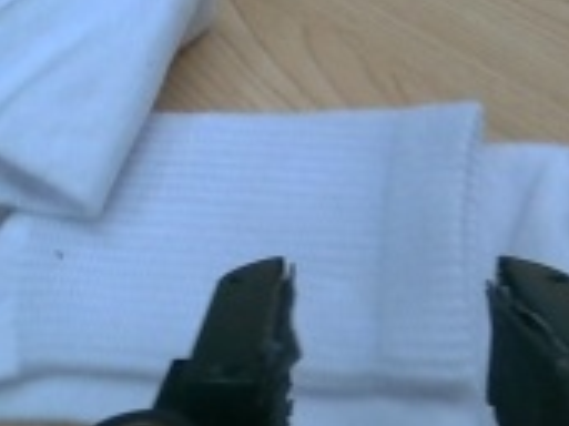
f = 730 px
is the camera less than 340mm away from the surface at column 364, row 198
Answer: Yes.
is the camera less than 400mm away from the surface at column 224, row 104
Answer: Yes.
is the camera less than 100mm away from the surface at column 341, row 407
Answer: No.
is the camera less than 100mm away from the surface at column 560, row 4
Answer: No.
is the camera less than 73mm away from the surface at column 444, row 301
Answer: No.
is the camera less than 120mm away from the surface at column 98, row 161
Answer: No.
